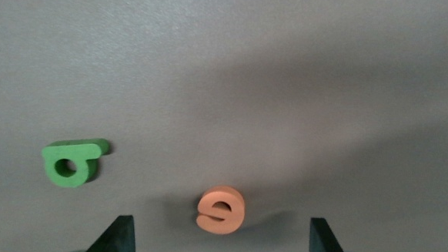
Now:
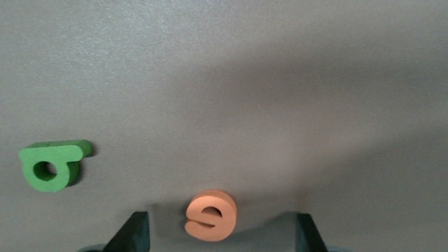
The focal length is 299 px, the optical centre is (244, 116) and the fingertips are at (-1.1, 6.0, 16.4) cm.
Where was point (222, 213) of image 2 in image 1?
[231, 208]
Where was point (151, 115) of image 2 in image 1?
[165, 115]
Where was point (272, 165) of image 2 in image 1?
[279, 162]
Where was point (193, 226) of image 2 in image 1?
[204, 219]
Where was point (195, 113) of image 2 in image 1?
[206, 114]
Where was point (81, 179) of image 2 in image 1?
[99, 175]
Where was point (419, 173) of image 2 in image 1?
[418, 169]
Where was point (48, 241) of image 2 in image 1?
[66, 234]
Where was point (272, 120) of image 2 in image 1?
[278, 120]
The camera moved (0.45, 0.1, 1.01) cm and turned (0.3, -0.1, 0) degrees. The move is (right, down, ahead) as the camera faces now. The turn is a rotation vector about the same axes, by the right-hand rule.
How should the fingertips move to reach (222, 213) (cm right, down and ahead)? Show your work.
In image 1: (231, 208)
Lens distortion: small, but the parallax is too slight for a reliable depth
Estimated depth ≈ 14.8 cm
Right of the camera = (x - centre x) · depth / focal length = (222 - 244) · 14.8 / 299 = -1.1 cm
Down from the camera = (y - centre y) · depth / focal length = (213 - 116) · 14.8 / 299 = 4.8 cm
From the fingertips = (right, down, depth) - fingertips = (-1.1, 4.8, 14.8) - (-1.1, 6.0, 16.4) = (0.0, -1.2, -1.6) cm
Between the fingers? maybe
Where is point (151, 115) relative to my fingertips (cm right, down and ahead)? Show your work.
In image 1: (165, 115)
Lens distortion: small
Corrected for the turn = (165, 115) rotated by (-0.3, 0.1, 0) degrees = (166, 117)
Disparity in x = 166 - 151 = 15 px
Pixels from centre = 166 - 244 = -78 px
Depth = (focal length · move right - pixels from centre · move ahead) / disparity = (299 · 0.45 - (-78) · 1.01) / 15 = (134.55 - (-78.78)) / 15 = 213.33 / 15 = 14.2 cm
Right of the camera = (x - centre x) · depth / focal length = (151 - 244) · 14.2 / 299 = -4.4 cm
Down from the camera = (y - centre y) · depth / focal length = (115 - 116) · 14.2 / 299 = 0.0 cm
From the fingertips = (right, down, depth) - fingertips = (-4.4, 0.0, 14.2) - (-1.1, 6.0, 16.4) = (-3.3, -6.0, -2.2) cm
Between the fingers? no
